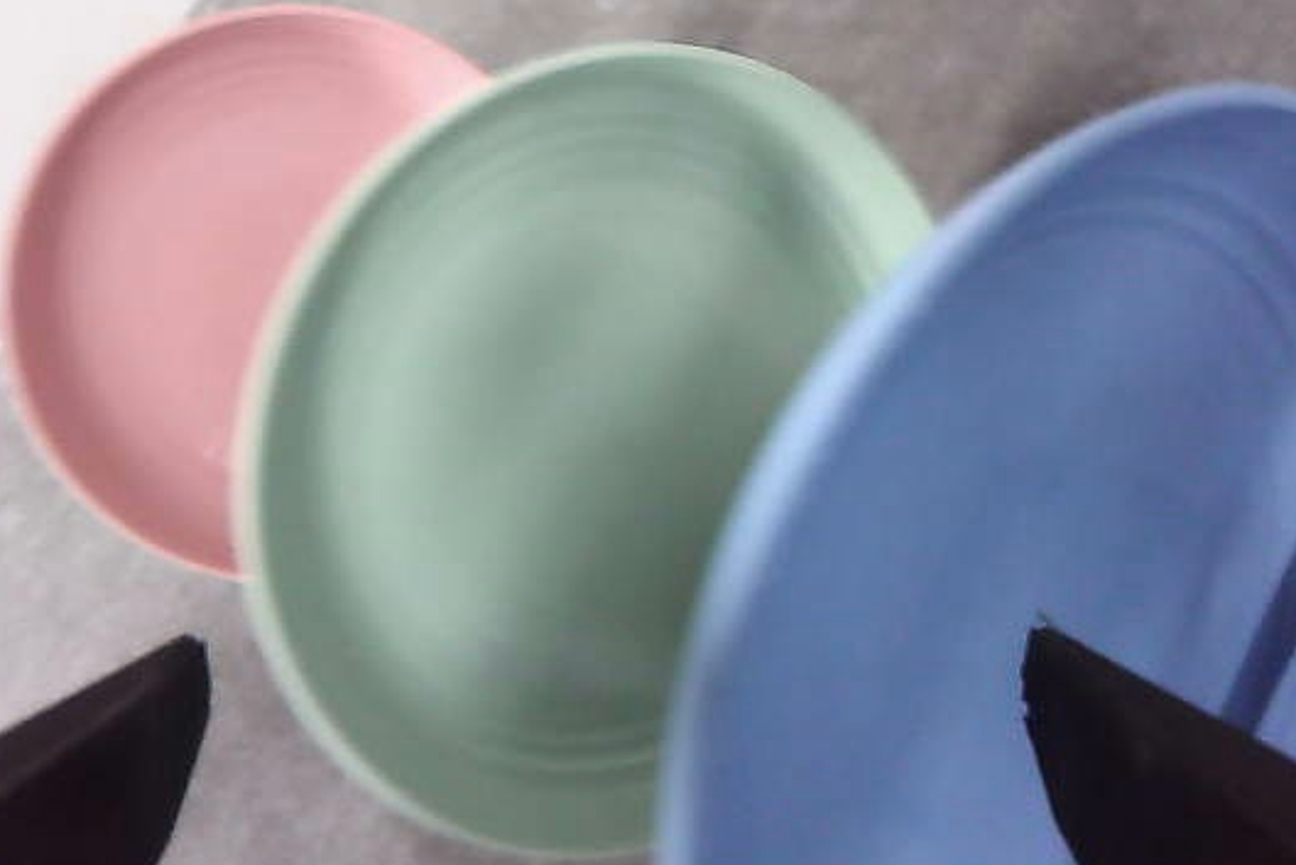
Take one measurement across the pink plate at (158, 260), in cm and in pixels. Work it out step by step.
Physical size ≈ 17.7 cm
Edge pixels: (77, 488), (317, 8)
Size in pixels = √((317 - 77)² + (488 - 8)²) = 537 px
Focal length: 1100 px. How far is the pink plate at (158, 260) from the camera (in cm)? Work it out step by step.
Distance from the camera = focal length × physical size / size in pixels = 1100 × 17.7 / 537 = 36.3 cm
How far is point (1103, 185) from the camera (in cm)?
15.7
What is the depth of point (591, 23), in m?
0.524
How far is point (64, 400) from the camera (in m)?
0.366
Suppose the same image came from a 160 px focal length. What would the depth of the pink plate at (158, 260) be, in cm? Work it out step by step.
Distance from the camera = focal length × physical size / size in pixels = 160 × 17.7 / 537 = 5.3 cm
